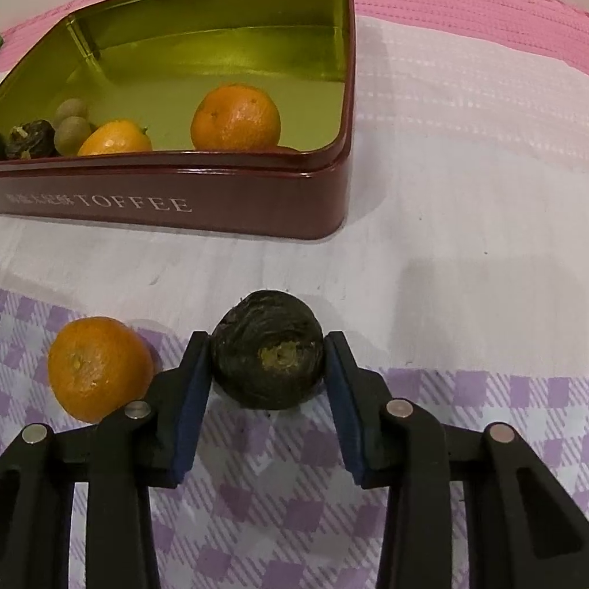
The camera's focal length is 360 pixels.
**Question:** Which edge should a side-to-side scan start from, left or right, if the dark fruit at pixel (267, 345) is meant to come ahead of the orange at pixel (100, 366)?
**Answer:** Right.

**Question:** If the orange at pixel (100, 366) were pushed directly away from the dark fruit at pixel (267, 345), would it move to the left or right in the image?
**Answer:** Left.

